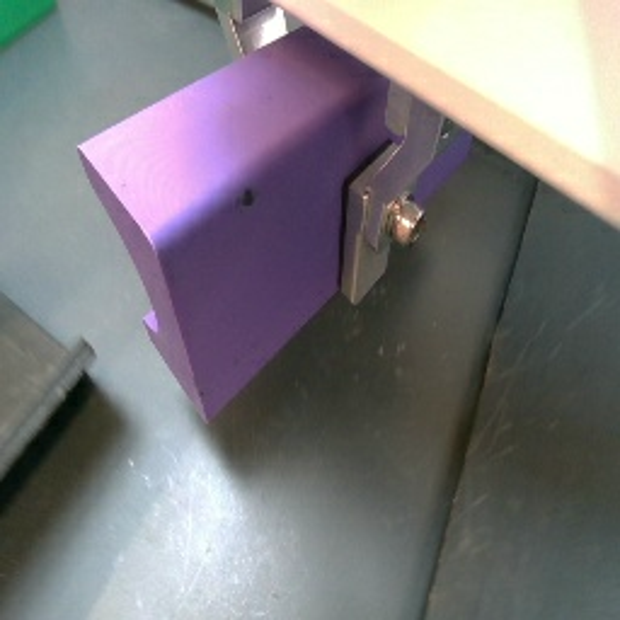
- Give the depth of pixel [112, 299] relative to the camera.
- 174mm
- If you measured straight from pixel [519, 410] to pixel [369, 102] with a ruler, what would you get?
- 95mm
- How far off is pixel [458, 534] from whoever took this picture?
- 121mm
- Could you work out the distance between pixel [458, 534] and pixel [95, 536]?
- 123mm
